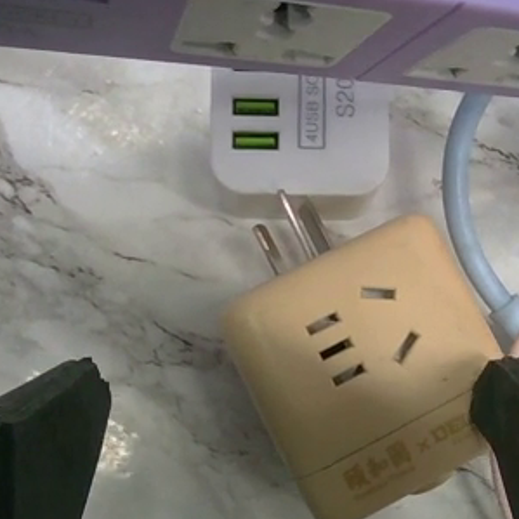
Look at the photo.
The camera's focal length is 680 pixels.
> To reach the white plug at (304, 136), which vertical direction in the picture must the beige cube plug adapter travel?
up
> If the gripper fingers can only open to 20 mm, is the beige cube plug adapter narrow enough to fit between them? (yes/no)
no
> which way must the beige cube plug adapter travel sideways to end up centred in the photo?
left
